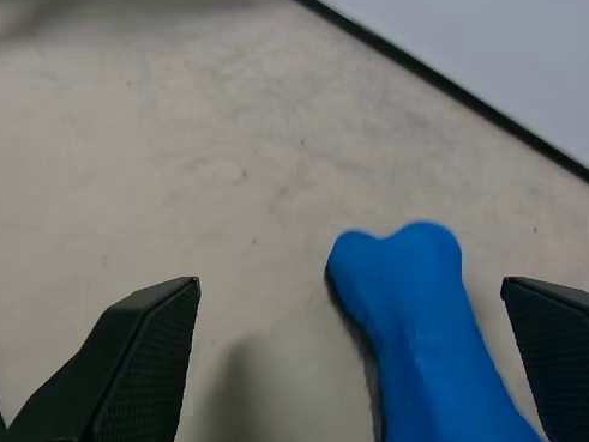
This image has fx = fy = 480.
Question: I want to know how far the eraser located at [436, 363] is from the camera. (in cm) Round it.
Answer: Close to 10 centimeters.

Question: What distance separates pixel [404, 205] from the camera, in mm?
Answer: 163 millimeters, roughly.

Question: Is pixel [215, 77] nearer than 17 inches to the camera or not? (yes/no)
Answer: Yes

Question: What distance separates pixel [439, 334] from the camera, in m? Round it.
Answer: That's 0.11 meters.

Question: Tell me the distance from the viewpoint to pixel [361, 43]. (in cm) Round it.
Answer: Around 22 centimeters.

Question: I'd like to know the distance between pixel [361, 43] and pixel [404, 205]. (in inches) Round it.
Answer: Roughly 4 inches in a straight line.

